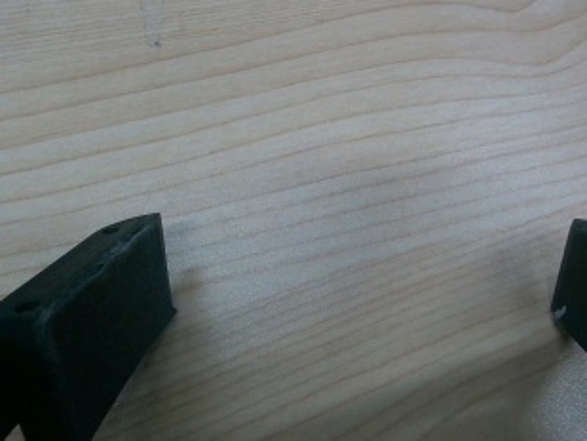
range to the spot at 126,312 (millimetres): 76
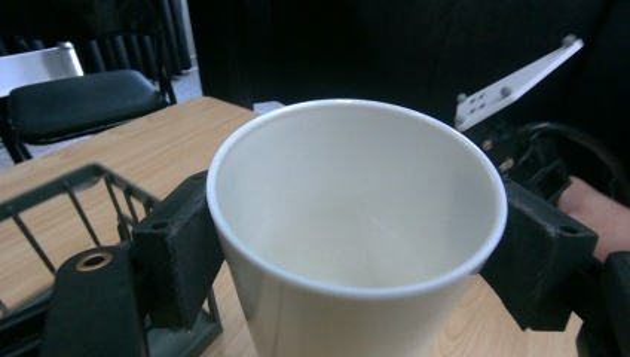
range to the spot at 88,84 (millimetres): 1008
